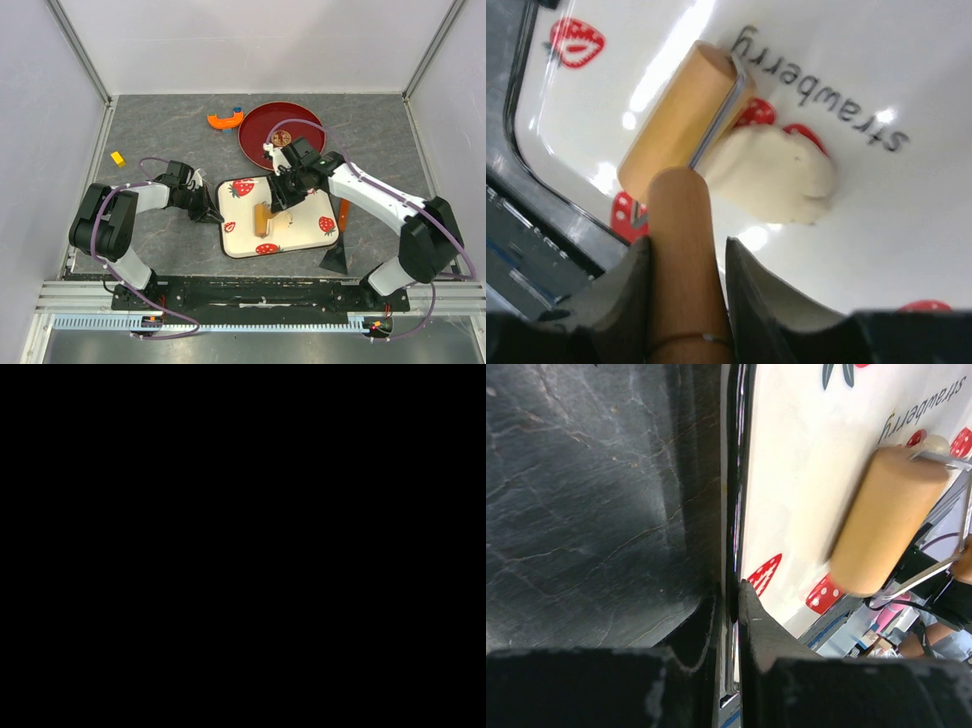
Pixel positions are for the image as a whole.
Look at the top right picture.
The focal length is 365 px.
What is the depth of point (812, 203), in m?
0.216
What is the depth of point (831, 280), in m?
0.236
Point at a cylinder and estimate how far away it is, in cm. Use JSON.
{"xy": [683, 118], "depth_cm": 18.1}
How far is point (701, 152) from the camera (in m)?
0.192
